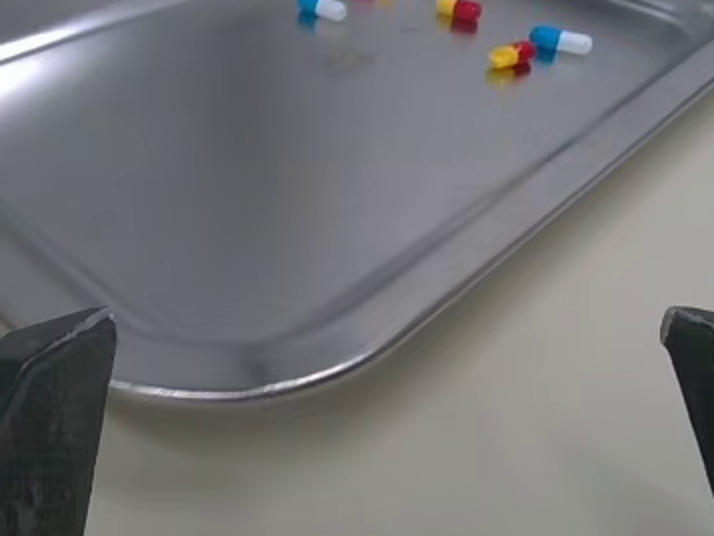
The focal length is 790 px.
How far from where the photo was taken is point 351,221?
206mm

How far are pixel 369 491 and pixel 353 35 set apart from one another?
0.656ft

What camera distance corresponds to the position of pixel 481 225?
0.171 m

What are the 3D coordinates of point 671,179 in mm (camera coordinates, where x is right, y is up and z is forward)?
(90, 26, 229)

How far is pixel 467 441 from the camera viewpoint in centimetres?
15.3

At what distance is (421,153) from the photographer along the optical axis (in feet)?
0.773

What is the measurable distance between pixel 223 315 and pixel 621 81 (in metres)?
0.175

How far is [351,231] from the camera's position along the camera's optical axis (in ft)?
0.667

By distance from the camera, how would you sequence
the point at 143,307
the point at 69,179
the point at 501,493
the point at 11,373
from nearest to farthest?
the point at 11,373
the point at 501,493
the point at 143,307
the point at 69,179

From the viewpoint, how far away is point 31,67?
26.1 cm

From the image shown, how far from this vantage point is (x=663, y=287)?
192mm

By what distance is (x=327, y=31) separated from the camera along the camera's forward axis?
297 millimetres

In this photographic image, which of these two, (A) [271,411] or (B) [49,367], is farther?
(A) [271,411]

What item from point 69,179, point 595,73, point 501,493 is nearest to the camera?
point 501,493

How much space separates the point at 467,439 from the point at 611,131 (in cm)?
9.6

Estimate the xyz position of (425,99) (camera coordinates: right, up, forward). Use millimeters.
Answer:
(22, 56, 262)

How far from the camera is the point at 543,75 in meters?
0.281

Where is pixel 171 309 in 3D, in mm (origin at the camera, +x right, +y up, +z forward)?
(-42, -9, 176)

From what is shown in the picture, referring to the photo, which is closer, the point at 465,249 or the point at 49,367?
the point at 49,367

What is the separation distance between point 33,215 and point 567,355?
13.5 cm

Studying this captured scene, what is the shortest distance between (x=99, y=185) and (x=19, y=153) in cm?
2.9

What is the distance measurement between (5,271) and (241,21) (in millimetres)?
178

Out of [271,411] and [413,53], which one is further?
[413,53]
